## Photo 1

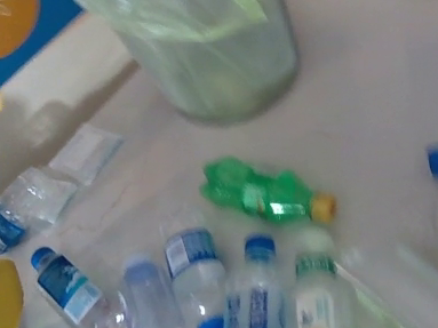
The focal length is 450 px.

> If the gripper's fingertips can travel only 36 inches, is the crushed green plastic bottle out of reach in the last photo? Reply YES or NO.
NO
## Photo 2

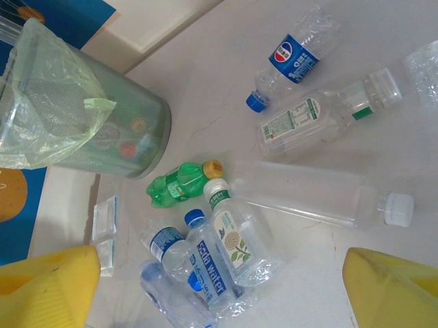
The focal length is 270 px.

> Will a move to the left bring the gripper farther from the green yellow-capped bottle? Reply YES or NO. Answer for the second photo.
NO
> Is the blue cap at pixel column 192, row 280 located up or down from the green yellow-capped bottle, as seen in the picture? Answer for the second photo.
Down
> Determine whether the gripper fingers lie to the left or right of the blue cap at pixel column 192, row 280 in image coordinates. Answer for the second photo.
Right
